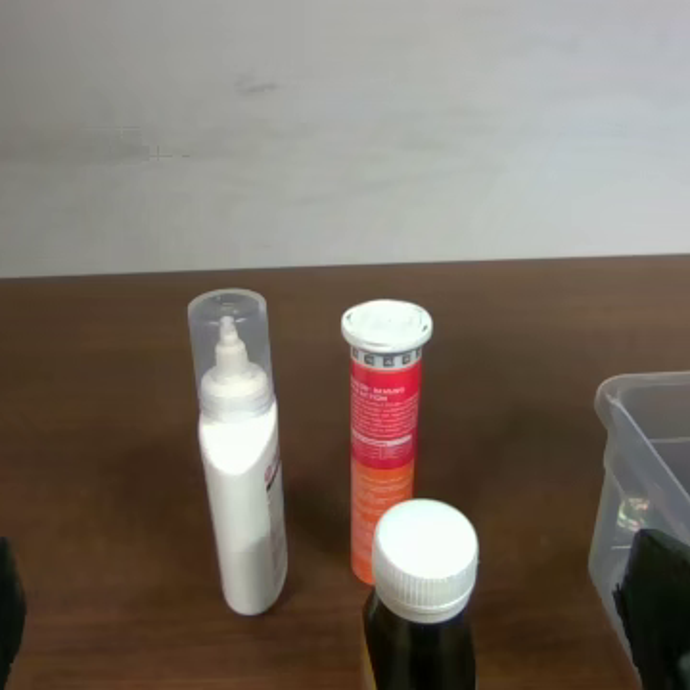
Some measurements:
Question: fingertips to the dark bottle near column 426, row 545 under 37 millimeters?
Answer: no

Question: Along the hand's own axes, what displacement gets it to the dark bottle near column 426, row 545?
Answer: 2.9 centimeters right, 5.5 centimeters down, 6.2 centimeters forward

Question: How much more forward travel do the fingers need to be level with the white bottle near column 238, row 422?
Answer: 13.4 centimeters

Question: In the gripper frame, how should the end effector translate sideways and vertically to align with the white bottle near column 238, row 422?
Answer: 3.4 centimeters left, 6.1 centimeters down

